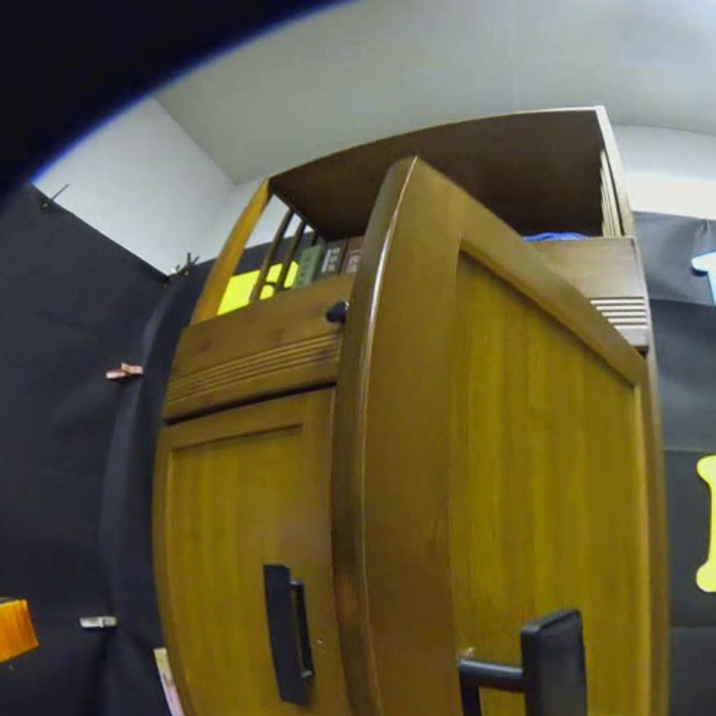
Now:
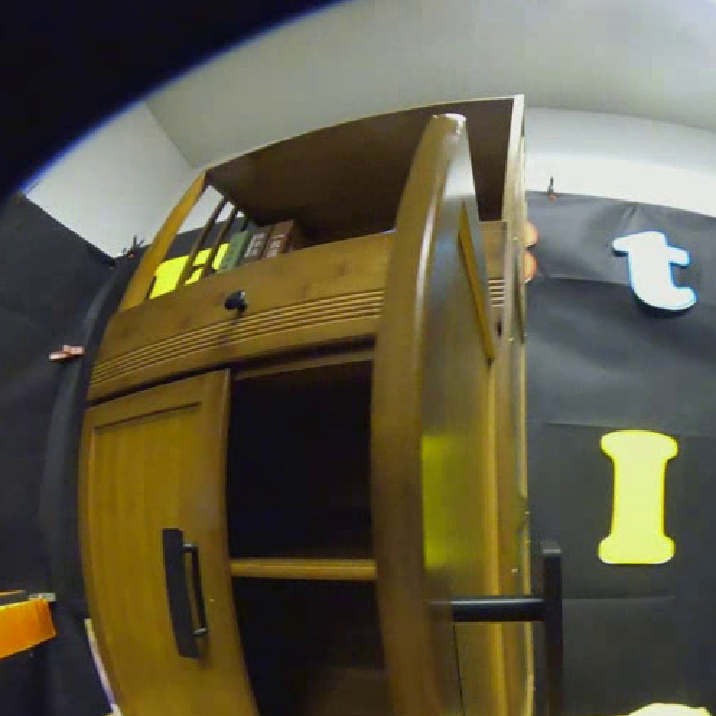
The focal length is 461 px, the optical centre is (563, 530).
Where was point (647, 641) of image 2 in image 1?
out of view
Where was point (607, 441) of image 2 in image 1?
[703, 466]
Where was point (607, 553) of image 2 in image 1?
[704, 581]
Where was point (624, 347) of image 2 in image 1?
[714, 369]
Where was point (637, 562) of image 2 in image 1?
out of view
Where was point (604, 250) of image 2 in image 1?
[684, 269]
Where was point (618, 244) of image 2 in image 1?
[697, 263]
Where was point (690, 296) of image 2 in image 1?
out of view
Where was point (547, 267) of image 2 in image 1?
hidden
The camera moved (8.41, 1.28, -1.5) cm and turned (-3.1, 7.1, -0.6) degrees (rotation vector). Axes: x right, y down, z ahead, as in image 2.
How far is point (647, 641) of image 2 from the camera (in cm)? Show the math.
Match in image 1: out of view, so can't triangulate
Estimated depth: about 101.5 cm
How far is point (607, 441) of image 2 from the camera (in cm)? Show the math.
Match in image 1: (703, 466)
Lens distortion: too large to triangulate
Estimated depth: about 96.1 cm
